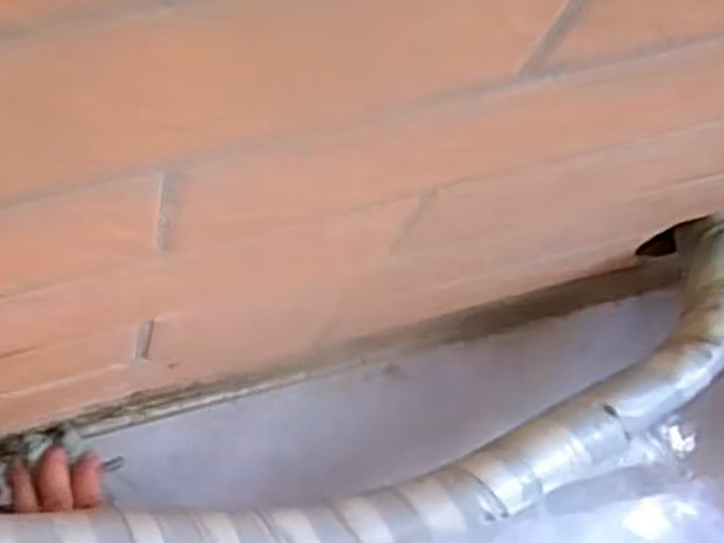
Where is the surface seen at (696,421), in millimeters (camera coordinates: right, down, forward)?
(190, 92, 572)

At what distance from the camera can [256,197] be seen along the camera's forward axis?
269 mm

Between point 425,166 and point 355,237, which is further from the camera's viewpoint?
point 355,237

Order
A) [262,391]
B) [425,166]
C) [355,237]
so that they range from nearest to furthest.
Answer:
1. [425,166]
2. [355,237]
3. [262,391]

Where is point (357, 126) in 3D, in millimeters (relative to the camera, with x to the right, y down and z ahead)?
(-4, -39, 249)

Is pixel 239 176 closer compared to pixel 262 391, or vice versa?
pixel 239 176

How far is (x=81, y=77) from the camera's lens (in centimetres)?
17.7

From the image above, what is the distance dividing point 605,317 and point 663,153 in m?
0.22

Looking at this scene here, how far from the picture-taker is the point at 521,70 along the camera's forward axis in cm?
25.9

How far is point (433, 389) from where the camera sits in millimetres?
539

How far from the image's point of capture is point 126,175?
0.741 feet

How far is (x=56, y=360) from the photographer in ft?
1.20

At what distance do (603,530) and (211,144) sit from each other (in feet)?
1.32

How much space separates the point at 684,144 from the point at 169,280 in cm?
20.9

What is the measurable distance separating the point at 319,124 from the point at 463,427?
0.33 metres

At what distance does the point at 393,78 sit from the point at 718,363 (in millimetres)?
321

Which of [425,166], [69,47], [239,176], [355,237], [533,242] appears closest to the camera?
[69,47]

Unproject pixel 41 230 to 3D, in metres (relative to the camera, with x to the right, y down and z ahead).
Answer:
(-0.092, -0.013, 0.237)

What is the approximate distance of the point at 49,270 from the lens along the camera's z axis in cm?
26.6

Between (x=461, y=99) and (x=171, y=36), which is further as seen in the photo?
(x=461, y=99)

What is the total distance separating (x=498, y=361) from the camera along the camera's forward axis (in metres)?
0.57

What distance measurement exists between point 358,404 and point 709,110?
25.5 cm

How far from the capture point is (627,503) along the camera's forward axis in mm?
545
